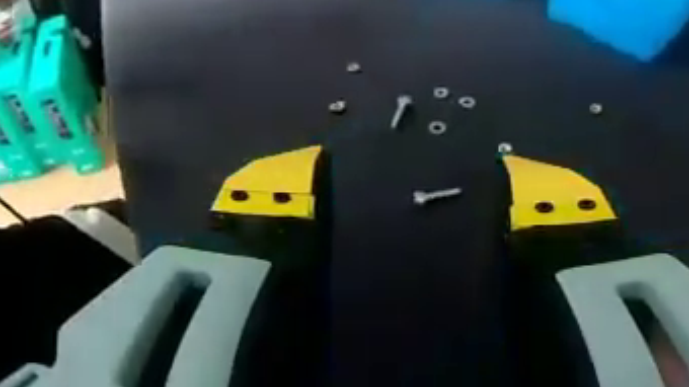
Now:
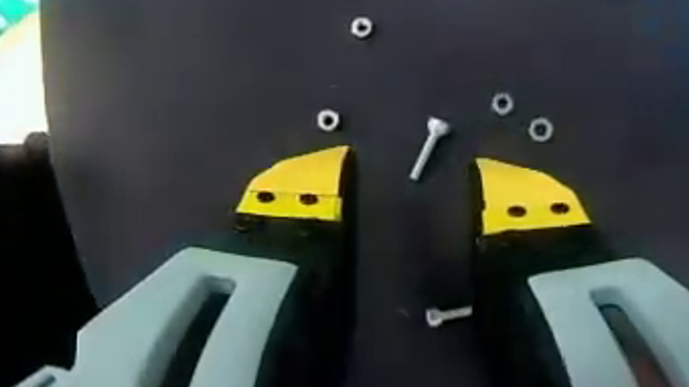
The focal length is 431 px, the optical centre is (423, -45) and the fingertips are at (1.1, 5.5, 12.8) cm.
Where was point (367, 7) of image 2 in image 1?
[340, 93]
